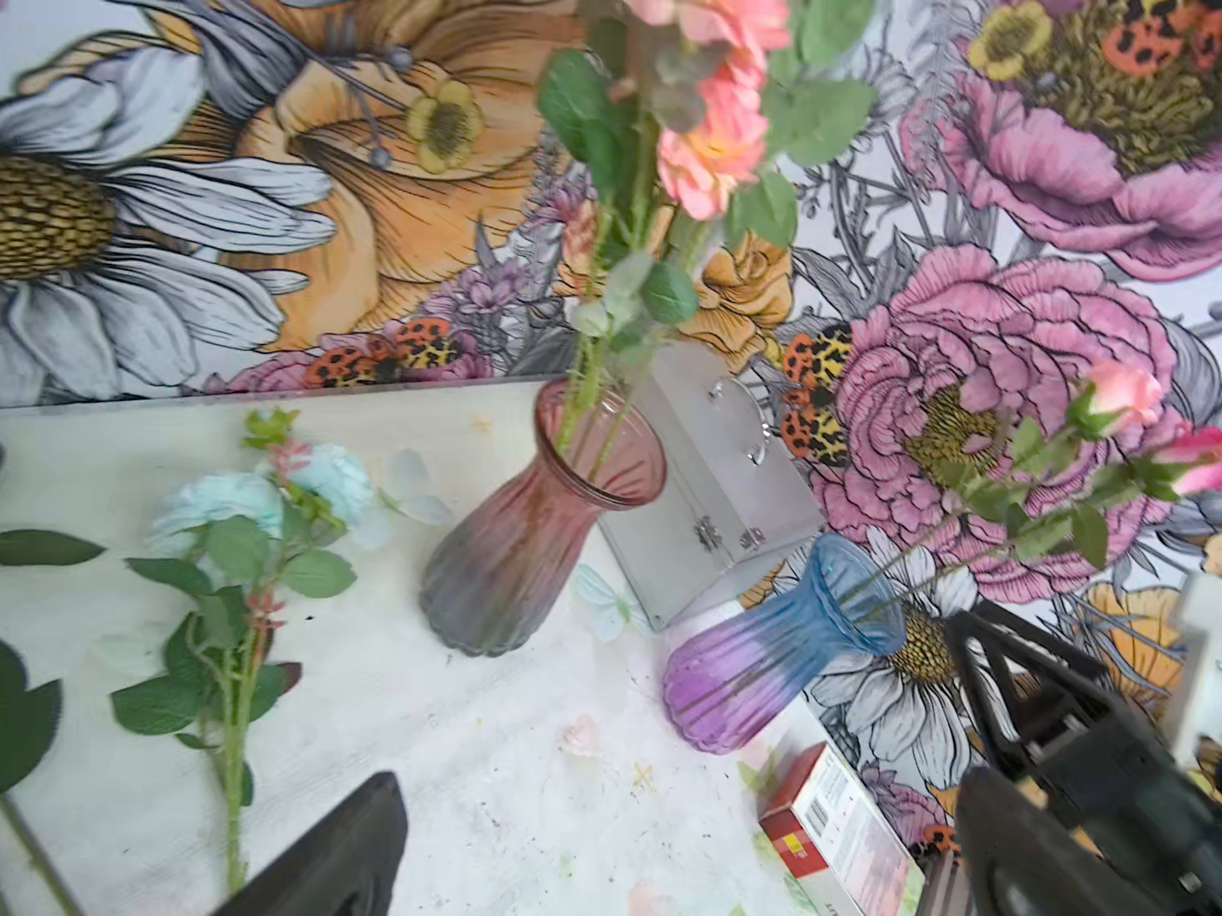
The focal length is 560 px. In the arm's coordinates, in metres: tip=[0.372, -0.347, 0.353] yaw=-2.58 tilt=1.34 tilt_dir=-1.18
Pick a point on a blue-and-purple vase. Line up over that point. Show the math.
Blue-and-purple vase: pixel (771, 660)
Going straight down, the gripper lands: below the picture
Offset right in the picture ≈ 0.252 m
Offset up in the picture ≈ 0.221 m
Picture right, in the arm's axes = (cos(yaw), sin(yaw)) = (cos(-2.58), sin(-2.58)) = (-0.846, -0.533)
Picture up, in the arm's axes = (-sin(yaw), cos(yaw)) = (0.533, -0.846)
Move = offset right × picture right + offset up × picture up = 0.252 × (-0.846, -0.533) + 0.221 × (0.533, -0.846) = (-0.095, -0.321) m
Goal = tip + move = (0.372, -0.347) + (-0.095, -0.321) = (0.277, -0.668) m
Distance to move = √((-0.095)² + (-0.321)²) = 0.335 m
Already lined up (within 0.02 m)? 0.335 ≥ 0.02, so no
